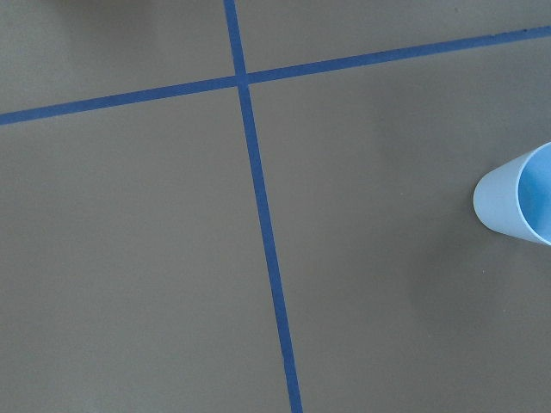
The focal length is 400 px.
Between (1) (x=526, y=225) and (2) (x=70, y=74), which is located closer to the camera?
(1) (x=526, y=225)

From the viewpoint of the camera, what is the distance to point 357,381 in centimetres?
35.4

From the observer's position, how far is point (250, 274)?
0.356 metres

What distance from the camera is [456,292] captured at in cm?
35.7

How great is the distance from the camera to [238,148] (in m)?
0.360

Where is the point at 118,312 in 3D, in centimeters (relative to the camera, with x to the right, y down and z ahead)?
(-13.9, 9.2, 35.4)

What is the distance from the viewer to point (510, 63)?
1.194ft

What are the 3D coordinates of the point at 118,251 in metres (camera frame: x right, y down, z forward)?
(-0.140, 0.038, 0.356)

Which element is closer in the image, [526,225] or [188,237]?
[526,225]

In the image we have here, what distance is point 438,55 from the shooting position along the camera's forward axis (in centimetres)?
36.4

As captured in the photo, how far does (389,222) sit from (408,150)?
67 millimetres

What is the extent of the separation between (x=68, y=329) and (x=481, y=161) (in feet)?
1.307

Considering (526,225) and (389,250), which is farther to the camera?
(389,250)

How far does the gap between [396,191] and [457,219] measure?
0.060m

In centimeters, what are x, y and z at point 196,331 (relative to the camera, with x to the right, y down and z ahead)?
(-7.0, 10.9, 35.4)

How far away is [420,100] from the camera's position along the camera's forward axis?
1.189 feet

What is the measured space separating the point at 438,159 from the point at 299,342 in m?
0.206

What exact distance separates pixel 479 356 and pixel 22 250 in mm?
417

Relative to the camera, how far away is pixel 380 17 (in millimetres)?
364

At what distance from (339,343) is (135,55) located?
1.039ft

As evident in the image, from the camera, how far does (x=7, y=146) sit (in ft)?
1.174
